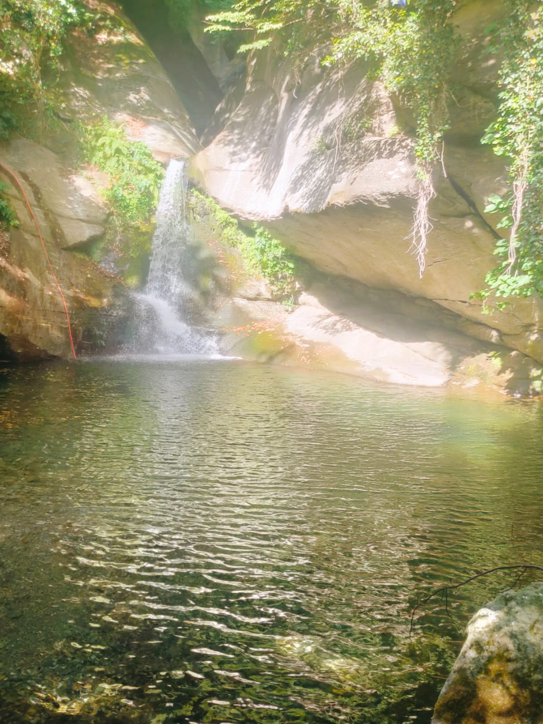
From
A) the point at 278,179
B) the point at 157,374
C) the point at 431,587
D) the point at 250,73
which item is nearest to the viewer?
the point at 431,587

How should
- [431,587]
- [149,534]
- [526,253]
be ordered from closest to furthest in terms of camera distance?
[431,587], [149,534], [526,253]

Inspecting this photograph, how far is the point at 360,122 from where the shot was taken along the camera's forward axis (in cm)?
1383

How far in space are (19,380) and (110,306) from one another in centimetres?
493

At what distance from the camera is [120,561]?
4821 mm

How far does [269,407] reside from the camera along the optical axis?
10.8m

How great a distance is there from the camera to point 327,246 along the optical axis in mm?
15983

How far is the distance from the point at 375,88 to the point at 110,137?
892 cm

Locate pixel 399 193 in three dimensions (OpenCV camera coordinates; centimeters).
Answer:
(262, -342, 1308)

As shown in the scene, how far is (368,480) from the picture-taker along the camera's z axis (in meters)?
7.09

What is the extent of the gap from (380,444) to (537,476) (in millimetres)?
2134

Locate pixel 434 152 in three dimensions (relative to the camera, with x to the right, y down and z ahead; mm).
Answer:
(3034, -3848, 11906)

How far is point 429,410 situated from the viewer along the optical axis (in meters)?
11.3

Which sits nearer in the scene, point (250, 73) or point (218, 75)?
point (250, 73)

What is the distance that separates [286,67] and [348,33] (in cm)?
424

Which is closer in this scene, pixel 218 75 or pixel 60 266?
pixel 60 266

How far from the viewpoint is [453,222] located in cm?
1284

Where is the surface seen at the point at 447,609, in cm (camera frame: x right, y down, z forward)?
(121, 171, 418)

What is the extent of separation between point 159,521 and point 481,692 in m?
3.58

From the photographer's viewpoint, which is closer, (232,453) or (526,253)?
(232,453)

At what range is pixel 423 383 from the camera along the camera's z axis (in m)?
14.3

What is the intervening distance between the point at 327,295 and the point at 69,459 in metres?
11.5

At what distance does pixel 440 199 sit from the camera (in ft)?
41.8
